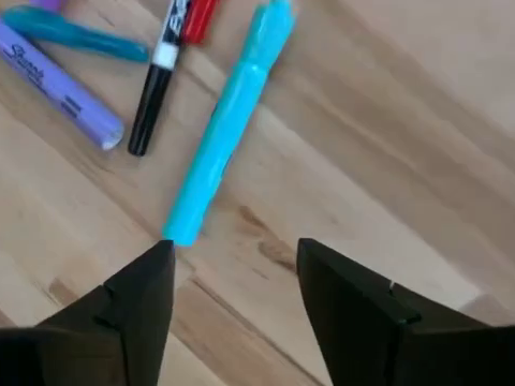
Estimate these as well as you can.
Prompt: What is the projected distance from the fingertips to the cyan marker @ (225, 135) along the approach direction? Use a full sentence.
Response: Projected onto the approach axis, the distance from the fingertips to the cyan marker @ (225, 135) comes to 67 mm.

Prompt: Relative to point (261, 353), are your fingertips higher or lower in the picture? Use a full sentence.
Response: The fingertips are higher in the picture.

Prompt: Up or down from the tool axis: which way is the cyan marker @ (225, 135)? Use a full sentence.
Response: In gripper coordinates, pointing straight at the cyan marker @ (225, 135) requires the gripper to move up.

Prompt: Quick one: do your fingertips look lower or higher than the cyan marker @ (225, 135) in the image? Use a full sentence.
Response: The fingertips are lower in the image.

